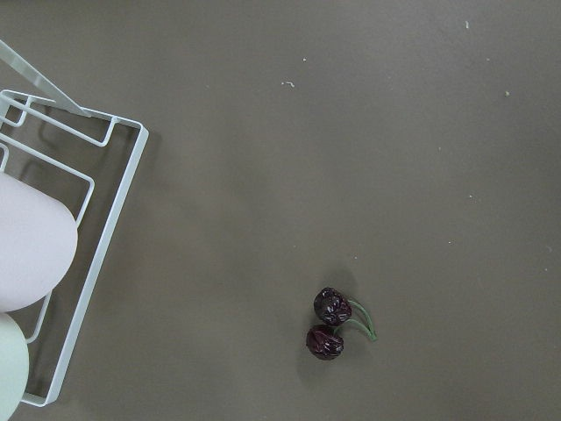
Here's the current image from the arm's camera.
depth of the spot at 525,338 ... 11.9 inches.
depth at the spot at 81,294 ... 12.1 inches.
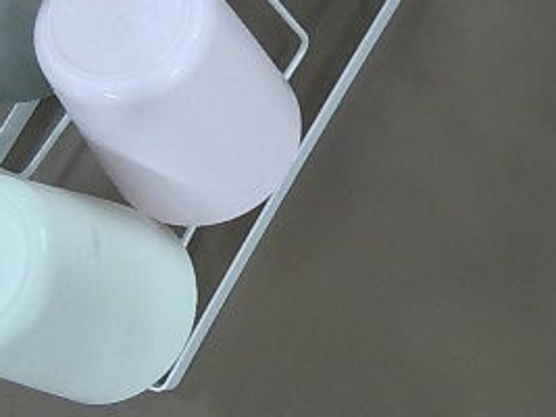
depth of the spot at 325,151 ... 17.5 inches.
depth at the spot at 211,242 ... 17.8 inches.
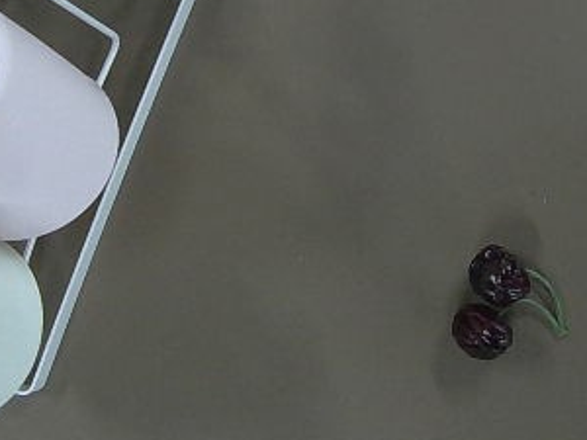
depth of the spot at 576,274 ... 16.5 inches.
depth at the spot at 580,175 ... 16.5 inches.
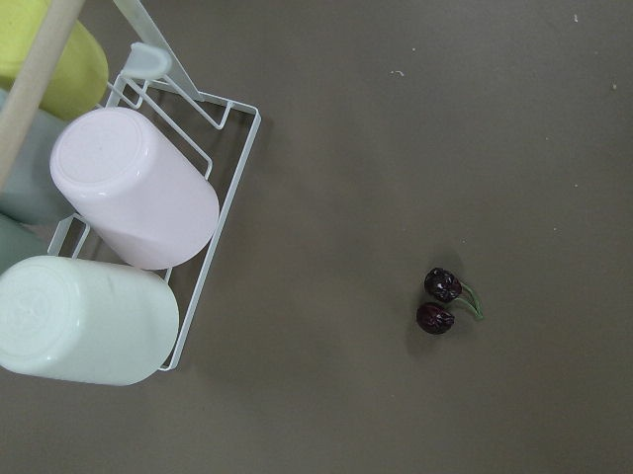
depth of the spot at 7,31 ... 9.8 inches.
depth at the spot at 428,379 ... 13.9 inches.
